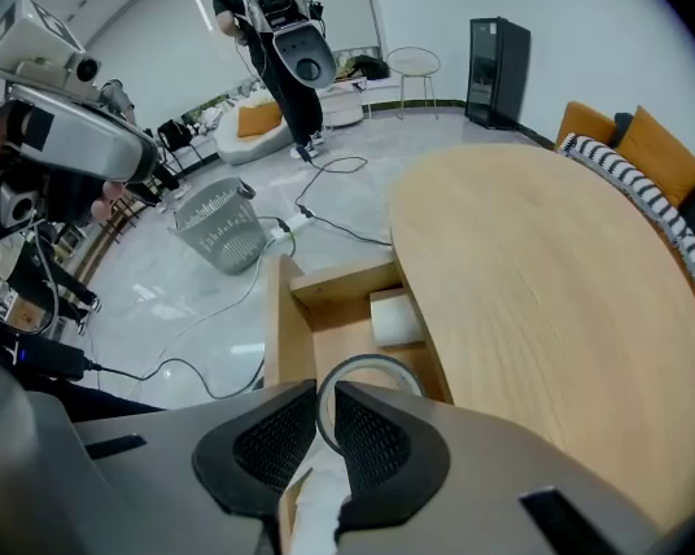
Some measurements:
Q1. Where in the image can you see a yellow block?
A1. I don't see any yellow block in this image.

Q2. At which pixel can you see the drawer, and how far away, in inches?
A2. [282, 327], 7 in

Q3. What is the depth value of the point at [344, 221]? Round it.
A3. 34 in or so.

Q4. depth of the point at [215, 136]
Round it.
A4. It's roughly 59 in from the lens.

